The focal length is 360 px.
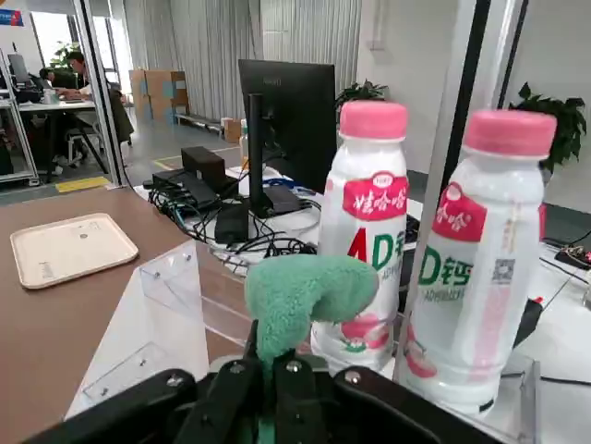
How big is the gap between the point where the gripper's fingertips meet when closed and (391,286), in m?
0.113

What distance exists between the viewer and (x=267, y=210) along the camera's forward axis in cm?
104.4

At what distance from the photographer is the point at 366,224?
216 mm

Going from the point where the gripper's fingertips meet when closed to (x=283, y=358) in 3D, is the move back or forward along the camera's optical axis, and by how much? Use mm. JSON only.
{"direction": "back", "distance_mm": 31}

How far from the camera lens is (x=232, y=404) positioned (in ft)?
0.304

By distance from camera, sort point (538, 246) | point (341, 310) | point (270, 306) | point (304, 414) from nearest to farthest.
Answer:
point (304, 414)
point (270, 306)
point (341, 310)
point (538, 246)

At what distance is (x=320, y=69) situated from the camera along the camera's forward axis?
78.6 centimetres

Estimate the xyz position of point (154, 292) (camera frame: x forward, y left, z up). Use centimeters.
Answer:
(36.7, 14.7, -7.2)

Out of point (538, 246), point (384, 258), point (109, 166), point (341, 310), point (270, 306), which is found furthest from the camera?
point (109, 166)

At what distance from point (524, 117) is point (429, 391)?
6.83 inches

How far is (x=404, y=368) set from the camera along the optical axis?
0.824 feet

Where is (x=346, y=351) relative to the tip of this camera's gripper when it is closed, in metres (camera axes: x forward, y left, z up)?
(0.103, -0.044, -0.038)

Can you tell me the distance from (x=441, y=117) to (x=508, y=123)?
0.117 meters

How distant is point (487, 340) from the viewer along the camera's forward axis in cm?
20.4

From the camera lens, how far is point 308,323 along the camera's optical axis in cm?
13.6

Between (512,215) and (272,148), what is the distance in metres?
0.958

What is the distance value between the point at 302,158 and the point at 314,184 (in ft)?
0.258

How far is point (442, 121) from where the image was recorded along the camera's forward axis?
0.281 m

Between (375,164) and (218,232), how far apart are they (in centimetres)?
72.8

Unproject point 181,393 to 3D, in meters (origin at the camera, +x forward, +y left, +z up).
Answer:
(0.101, 0.033, -0.048)

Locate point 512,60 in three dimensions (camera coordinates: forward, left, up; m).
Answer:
(0.256, -0.156, 0.117)

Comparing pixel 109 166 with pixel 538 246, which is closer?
pixel 538 246

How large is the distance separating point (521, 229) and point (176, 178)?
1.116 metres

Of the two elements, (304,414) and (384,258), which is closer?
(304,414)

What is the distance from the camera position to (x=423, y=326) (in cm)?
22.5

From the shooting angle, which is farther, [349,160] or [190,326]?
[190,326]

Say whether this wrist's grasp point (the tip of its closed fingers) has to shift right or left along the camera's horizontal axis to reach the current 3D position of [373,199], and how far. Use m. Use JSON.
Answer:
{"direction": "right", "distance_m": 0.054}
